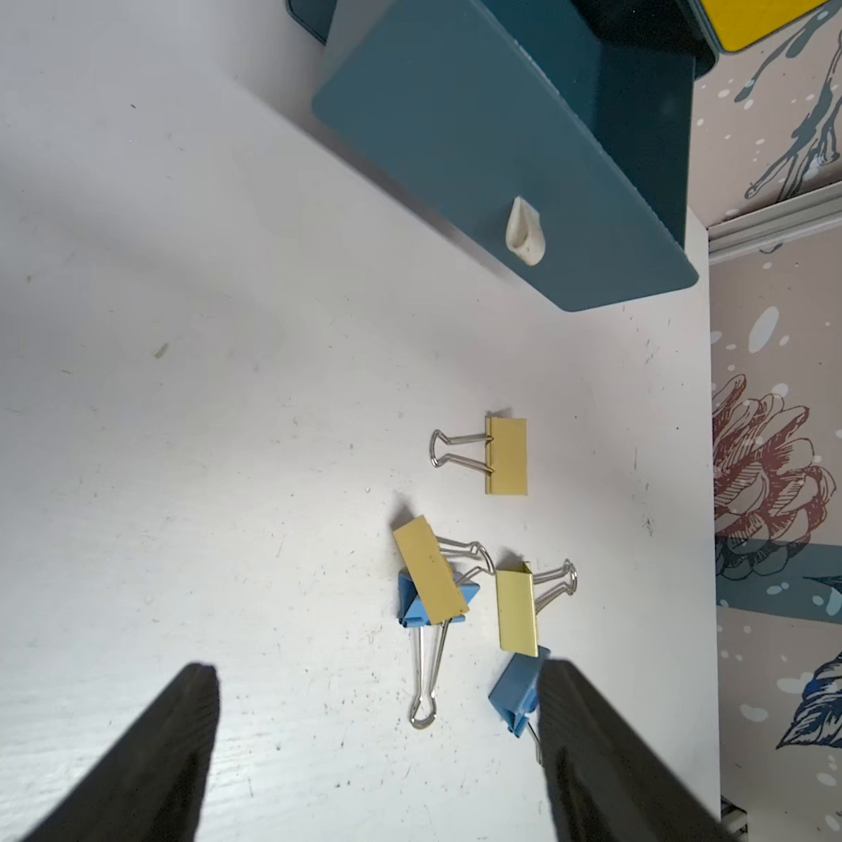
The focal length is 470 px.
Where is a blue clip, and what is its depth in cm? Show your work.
Pixel: (511, 697)
Opposite edges: (503, 718), (542, 647)
Span in the image = sqrt((542 - 503)**2 + (718 - 647)**2) = 81 px
Real span ~ 5.5 cm
Depth = focal length * real span / span in the image = 470 * 5.5 / 81 = 31.9 cm
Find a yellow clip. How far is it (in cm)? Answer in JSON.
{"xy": [418, 545], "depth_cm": 26.2}
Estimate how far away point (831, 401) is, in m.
0.602
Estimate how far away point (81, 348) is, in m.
0.187
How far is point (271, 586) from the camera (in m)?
0.226
